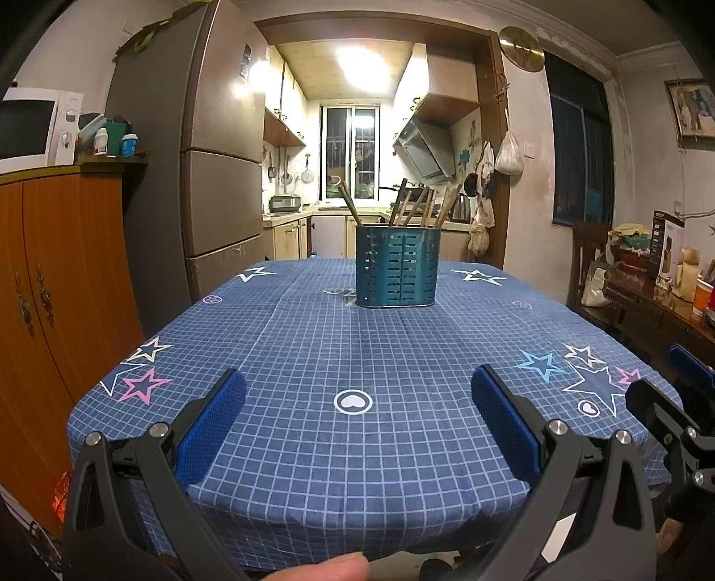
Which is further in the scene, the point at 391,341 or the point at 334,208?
the point at 334,208

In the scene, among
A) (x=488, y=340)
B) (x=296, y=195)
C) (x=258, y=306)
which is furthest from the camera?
(x=296, y=195)

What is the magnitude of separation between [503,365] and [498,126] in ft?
4.958

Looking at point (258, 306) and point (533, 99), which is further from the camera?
point (533, 99)

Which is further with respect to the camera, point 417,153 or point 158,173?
point 417,153

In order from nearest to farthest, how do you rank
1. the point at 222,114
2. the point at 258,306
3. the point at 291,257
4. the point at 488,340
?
the point at 488,340 → the point at 258,306 → the point at 222,114 → the point at 291,257

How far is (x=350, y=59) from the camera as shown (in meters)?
1.847

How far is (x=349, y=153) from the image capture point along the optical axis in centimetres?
329.9

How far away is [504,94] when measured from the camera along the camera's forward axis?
1094 millimetres

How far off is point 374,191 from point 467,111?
2.002 m

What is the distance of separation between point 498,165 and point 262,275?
1304mm

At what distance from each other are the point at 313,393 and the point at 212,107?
95.3cm

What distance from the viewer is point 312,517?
13.0 cm

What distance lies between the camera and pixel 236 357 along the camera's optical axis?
31.2cm

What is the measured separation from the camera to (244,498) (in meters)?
0.137

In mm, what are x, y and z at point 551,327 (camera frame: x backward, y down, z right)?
(-384, 55, 328)

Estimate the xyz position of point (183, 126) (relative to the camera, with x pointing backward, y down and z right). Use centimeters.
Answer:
(-61.0, -53.2, -55.4)

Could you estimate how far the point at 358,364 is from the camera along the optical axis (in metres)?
0.310

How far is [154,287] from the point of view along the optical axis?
2.567 feet

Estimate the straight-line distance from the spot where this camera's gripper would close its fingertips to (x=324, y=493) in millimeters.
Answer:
104

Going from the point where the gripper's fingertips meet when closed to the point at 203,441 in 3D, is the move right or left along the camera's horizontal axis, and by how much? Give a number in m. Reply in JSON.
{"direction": "left", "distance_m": 0.049}

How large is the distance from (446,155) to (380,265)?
6.822ft

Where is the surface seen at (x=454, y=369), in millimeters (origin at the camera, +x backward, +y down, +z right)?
(-296, 85, 110)

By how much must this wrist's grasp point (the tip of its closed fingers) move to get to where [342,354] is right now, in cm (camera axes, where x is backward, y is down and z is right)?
(-20.3, 3.8, -2.0)

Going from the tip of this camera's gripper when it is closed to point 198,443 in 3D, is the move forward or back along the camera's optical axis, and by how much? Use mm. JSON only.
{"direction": "back", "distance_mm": 65}

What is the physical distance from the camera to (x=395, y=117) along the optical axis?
2.764 metres

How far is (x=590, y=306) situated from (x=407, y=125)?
6.893ft
